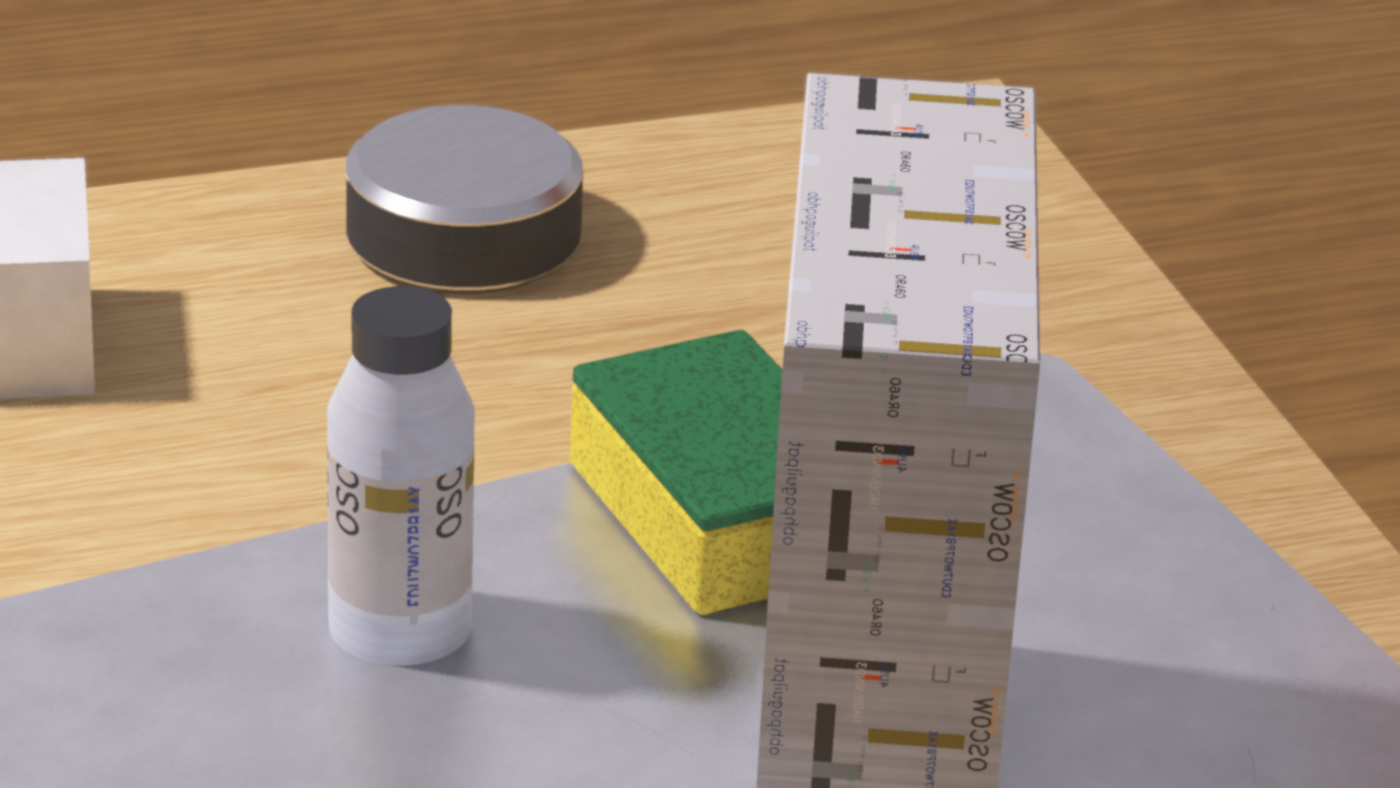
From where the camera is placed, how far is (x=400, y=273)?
1.441m

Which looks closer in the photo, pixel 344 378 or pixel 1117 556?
pixel 344 378

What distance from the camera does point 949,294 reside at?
42.06 inches

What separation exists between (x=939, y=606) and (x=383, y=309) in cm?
21.8

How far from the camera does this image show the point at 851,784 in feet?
3.662

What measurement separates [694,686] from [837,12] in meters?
2.383

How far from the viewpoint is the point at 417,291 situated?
1220 millimetres

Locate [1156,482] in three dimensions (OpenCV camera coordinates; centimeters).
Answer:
(15.2, 2.9, 135.7)

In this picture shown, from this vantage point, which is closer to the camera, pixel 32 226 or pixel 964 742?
pixel 964 742

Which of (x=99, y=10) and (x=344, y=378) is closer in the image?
(x=344, y=378)

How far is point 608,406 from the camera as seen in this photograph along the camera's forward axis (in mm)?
1311

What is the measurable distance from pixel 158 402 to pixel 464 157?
0.155 metres

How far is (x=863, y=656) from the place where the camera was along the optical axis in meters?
1.093

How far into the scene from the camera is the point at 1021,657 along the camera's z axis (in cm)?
126.8

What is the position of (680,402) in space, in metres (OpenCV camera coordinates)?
(-0.006, 0.003, 1.315)

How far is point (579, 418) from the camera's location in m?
1.333

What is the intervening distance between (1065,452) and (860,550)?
307 mm
